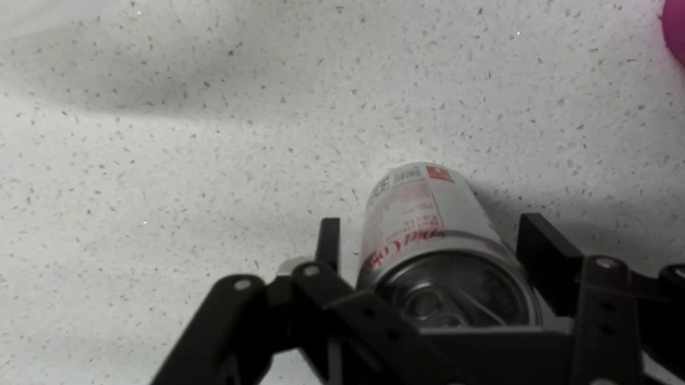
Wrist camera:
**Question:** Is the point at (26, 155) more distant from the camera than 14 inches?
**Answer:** No

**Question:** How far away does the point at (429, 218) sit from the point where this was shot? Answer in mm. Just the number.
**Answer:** 146

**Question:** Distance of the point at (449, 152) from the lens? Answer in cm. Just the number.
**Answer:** 21

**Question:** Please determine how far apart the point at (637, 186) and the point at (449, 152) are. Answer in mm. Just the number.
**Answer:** 96

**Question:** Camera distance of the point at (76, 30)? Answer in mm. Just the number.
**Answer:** 212

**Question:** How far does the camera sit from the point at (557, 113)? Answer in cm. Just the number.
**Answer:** 20

